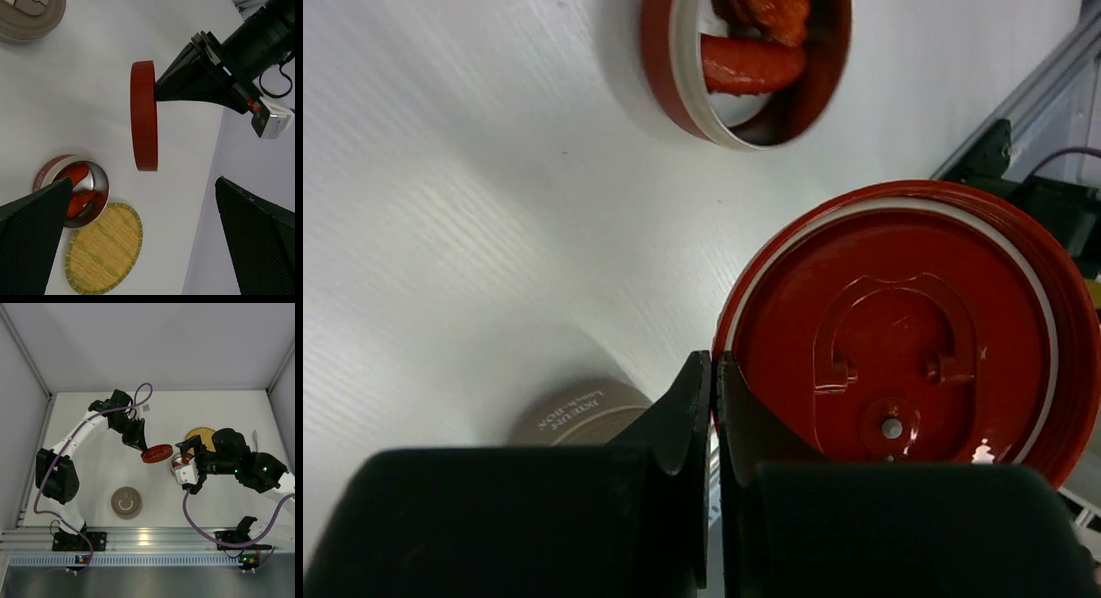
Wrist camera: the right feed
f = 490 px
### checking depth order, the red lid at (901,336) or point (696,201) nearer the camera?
red lid at (901,336)

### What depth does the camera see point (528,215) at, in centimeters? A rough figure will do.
26

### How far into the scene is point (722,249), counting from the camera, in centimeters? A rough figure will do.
36

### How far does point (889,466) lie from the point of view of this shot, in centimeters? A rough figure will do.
3

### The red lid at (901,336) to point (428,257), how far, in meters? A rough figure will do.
0.22

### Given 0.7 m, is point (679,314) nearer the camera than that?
yes

